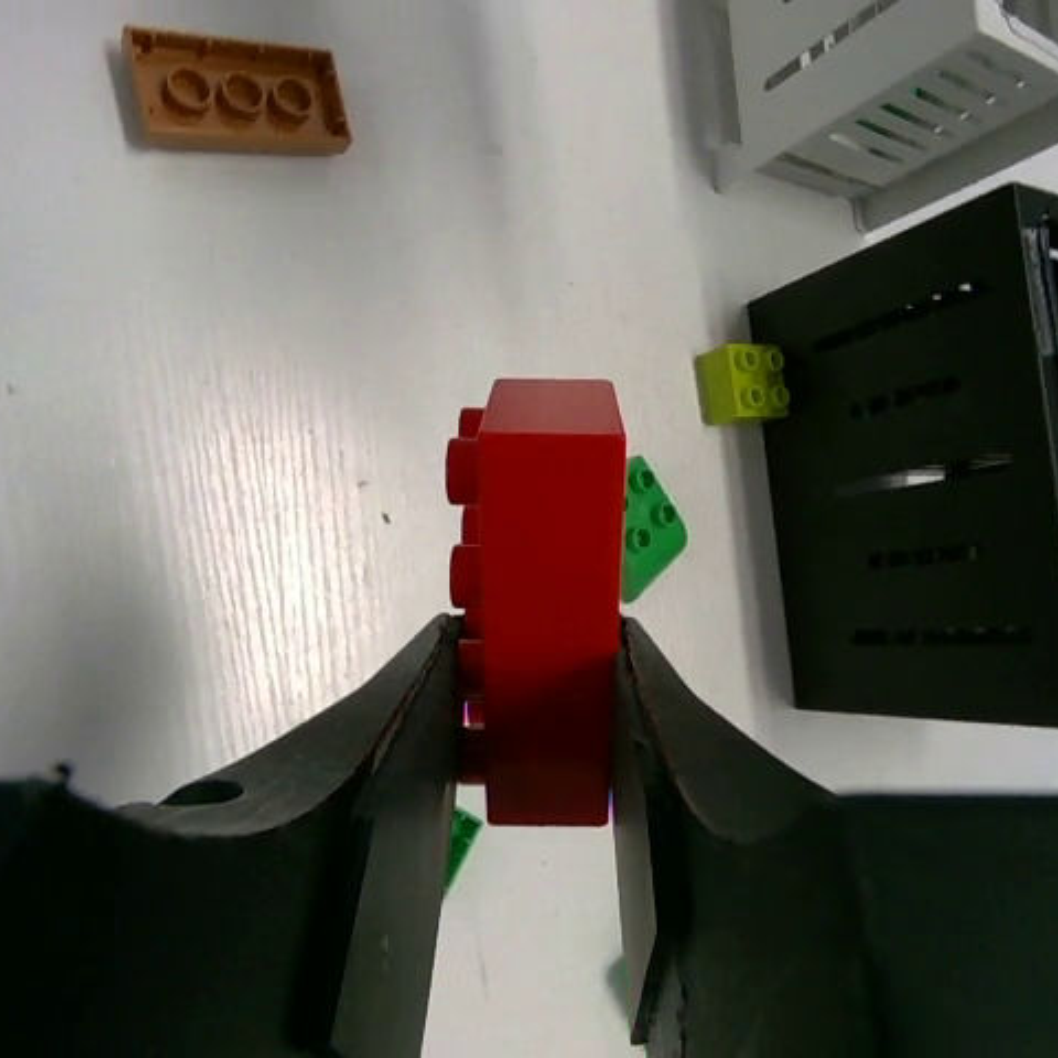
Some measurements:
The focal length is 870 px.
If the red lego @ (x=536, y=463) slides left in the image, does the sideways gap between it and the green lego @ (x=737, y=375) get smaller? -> no
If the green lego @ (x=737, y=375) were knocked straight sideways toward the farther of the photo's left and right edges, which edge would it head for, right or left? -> left
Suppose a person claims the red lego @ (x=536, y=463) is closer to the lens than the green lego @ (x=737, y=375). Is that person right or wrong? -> right
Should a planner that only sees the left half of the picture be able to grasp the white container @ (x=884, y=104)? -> no
